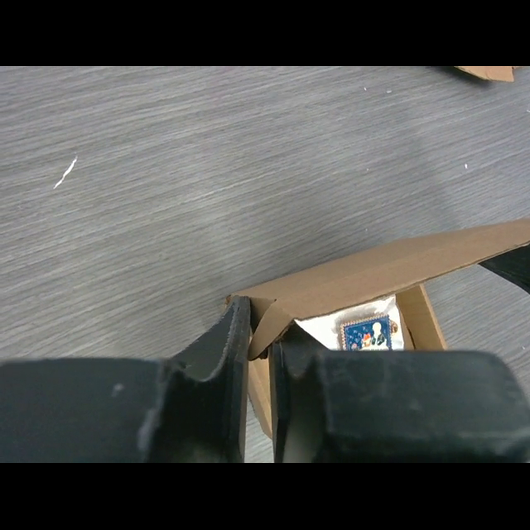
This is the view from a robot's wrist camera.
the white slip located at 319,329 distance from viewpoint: 0.22 meters
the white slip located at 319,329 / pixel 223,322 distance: 0.13 meters
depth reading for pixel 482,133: 0.28 meters
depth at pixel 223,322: 0.11 meters
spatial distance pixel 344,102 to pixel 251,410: 0.24 meters
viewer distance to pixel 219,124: 0.24 meters
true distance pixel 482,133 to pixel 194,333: 0.30 meters
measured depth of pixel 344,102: 0.26 meters
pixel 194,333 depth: 0.21 meters
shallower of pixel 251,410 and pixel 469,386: Pixel 469,386
